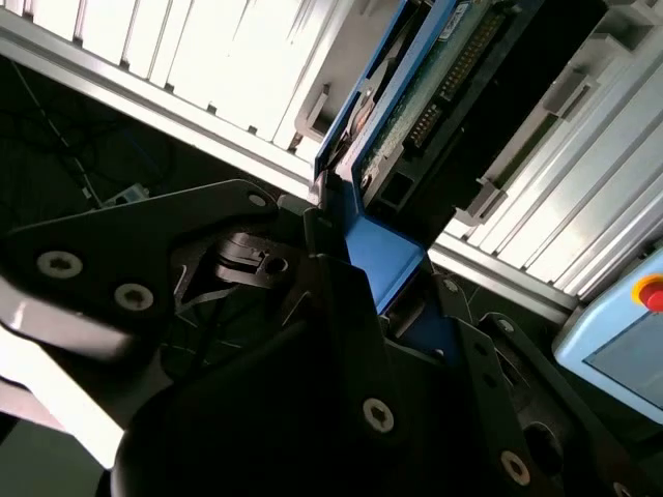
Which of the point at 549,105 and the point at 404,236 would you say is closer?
the point at 404,236

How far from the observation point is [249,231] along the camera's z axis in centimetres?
10.6

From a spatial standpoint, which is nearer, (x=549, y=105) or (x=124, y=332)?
(x=124, y=332)

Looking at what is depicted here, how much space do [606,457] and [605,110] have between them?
372 mm

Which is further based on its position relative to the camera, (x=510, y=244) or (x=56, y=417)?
(x=510, y=244)

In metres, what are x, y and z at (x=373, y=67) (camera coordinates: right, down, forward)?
(0.023, -0.095, 0.216)

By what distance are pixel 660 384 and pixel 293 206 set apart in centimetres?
56.6

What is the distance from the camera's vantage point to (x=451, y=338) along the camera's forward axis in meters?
0.10

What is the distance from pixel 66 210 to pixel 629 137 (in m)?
1.48

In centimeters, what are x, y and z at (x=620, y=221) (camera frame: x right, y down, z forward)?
(29.6, -2.6, 41.4)

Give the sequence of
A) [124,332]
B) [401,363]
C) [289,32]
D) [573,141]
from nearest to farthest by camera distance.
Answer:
[124,332], [401,363], [289,32], [573,141]

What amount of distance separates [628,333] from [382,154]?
45.1 centimetres

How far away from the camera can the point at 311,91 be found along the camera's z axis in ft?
1.16

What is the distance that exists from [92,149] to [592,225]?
4.298 feet

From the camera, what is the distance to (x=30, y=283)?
0.06 m

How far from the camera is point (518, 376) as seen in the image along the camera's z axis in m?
0.11

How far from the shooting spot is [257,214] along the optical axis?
10.6 cm

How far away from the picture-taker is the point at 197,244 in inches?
3.61

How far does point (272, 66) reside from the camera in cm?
34.8

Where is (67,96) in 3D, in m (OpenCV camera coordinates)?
(-0.751, -0.428, 1.161)

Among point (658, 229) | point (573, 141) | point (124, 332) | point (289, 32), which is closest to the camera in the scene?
point (124, 332)

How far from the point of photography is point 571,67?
1.098 feet

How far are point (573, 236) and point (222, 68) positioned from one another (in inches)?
15.01
